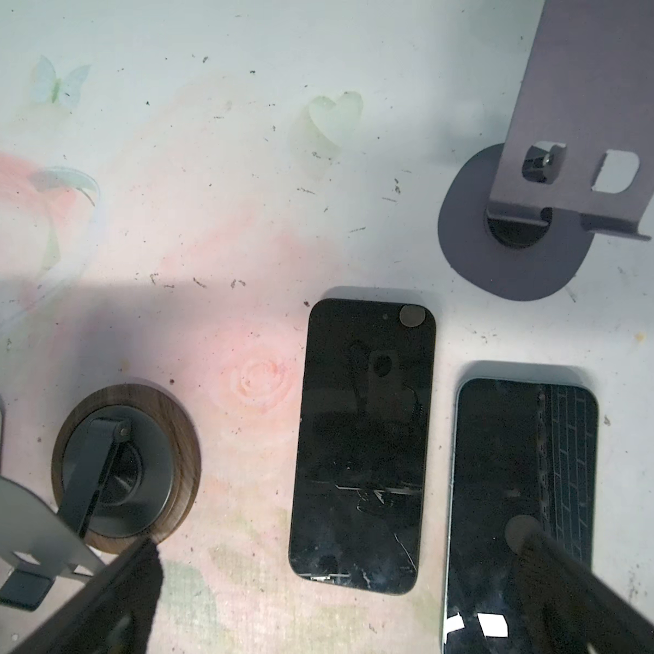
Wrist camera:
Measured along the approach axis, the fingertips are short of the cracked phone at (370, 341) by 13 centimeters.
From the viewpoint of this photo, the smartphone at (526, 428) is 20 centimeters away.
The lateral offset of the cracked phone at (370, 341) from the gripper fingertips is 2 centimeters right.
To line up with the smartphone at (526, 428), the gripper must shift right.
